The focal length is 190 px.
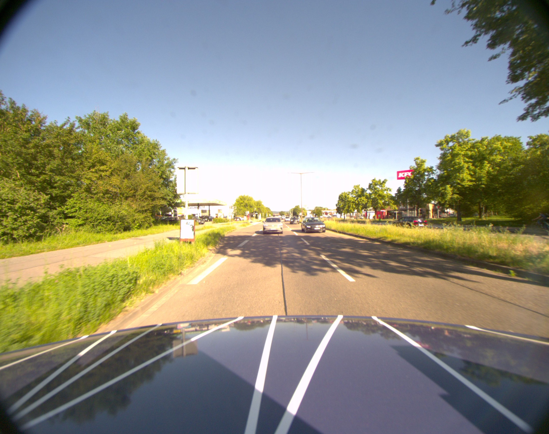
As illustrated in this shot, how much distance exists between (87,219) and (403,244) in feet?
58.9

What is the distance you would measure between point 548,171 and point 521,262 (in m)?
21.2

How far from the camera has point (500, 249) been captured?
21.9 ft

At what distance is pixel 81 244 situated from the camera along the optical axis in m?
9.56

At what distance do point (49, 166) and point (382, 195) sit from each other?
55826mm

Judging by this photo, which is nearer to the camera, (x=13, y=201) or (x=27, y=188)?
(x=13, y=201)

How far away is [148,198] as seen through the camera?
19.1 meters

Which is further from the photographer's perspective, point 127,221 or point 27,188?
point 127,221

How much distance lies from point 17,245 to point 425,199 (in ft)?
153

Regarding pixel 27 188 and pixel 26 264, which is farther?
pixel 27 188

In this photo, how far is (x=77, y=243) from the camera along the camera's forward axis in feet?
32.2

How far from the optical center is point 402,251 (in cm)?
834

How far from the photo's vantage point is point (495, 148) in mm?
24109

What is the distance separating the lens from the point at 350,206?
62606 millimetres

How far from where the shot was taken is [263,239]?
46.2 ft

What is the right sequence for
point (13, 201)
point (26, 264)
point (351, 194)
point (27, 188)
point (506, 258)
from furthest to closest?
point (351, 194) > point (27, 188) > point (13, 201) > point (26, 264) > point (506, 258)

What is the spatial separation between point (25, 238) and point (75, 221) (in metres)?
3.63

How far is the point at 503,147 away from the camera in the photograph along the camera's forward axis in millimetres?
24314

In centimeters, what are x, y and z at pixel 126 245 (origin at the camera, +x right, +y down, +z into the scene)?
(-832, 145, 1077)

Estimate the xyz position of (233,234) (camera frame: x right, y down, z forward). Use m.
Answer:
(-4.26, 1.55, 19.43)

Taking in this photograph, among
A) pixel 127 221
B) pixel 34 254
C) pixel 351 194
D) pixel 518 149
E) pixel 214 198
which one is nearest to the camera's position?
pixel 34 254

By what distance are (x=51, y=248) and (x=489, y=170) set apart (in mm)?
42971

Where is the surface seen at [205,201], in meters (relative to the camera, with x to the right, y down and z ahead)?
(-17.21, -4.26, 47.51)
